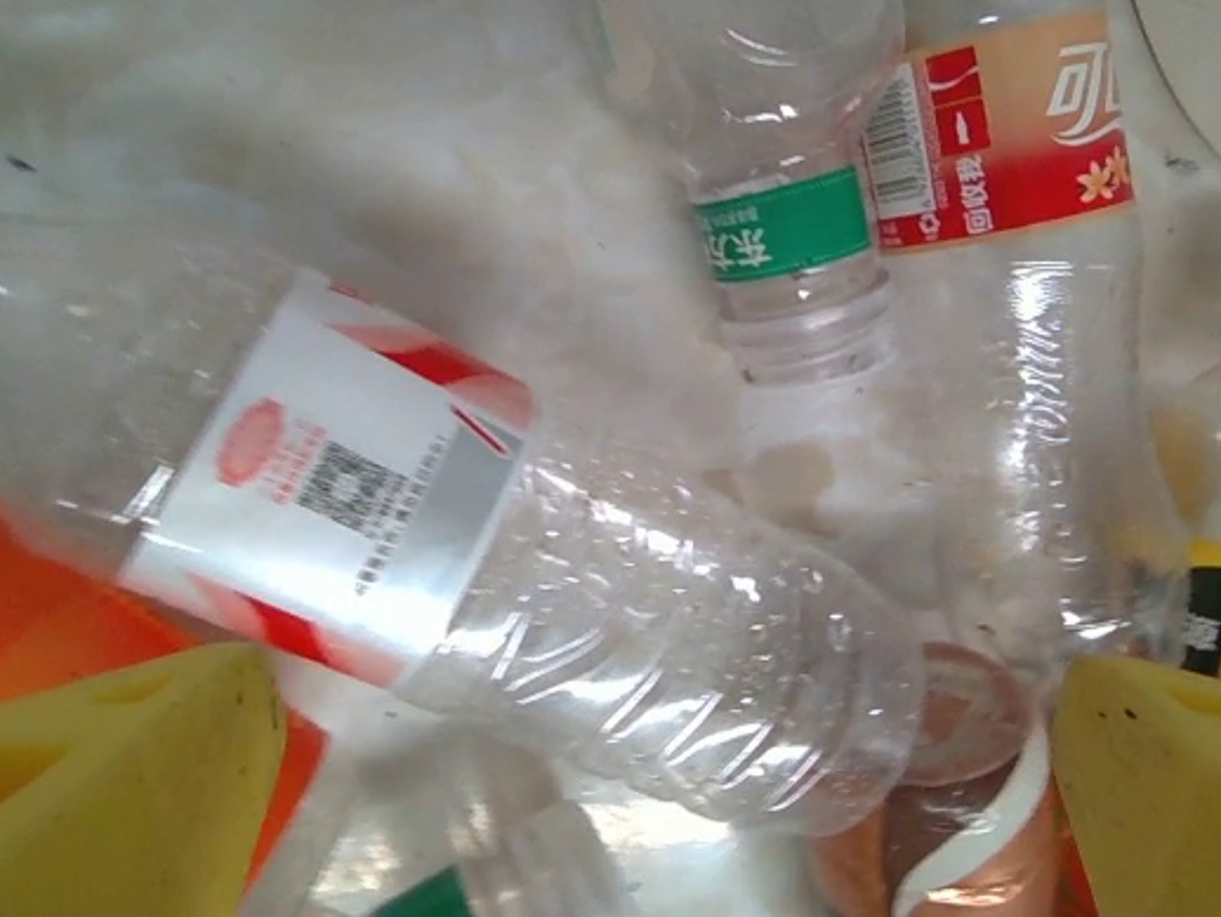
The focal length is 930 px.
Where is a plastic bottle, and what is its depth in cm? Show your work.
Pixel: (630, 611)
Edges: (339, 668), (471, 358)
Apparent span = √((471 − 339)² + (668 − 358)²) = 337 px
Real span ≈ 5.7 cm
Depth = focal length × real span ÷ apparent span = 930 × 5.7 ÷ 337 = 15.7 cm
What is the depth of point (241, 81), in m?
0.195
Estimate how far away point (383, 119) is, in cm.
20.6
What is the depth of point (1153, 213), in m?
0.295
